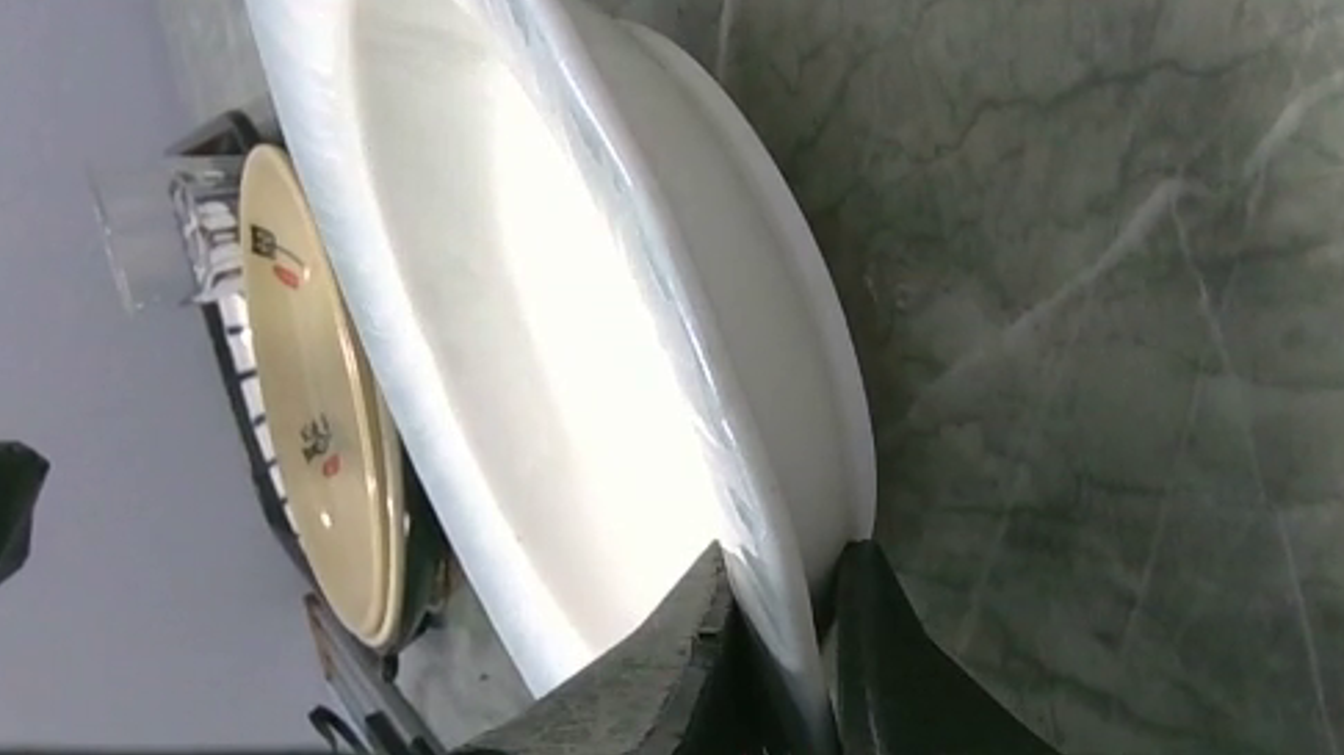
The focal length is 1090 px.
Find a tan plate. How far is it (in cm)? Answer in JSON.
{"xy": [319, 391], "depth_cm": 38.1}
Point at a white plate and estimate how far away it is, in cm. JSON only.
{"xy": [595, 302], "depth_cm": 19.4}
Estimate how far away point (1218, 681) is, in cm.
11.8
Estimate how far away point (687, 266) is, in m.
0.10
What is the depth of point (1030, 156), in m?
0.12
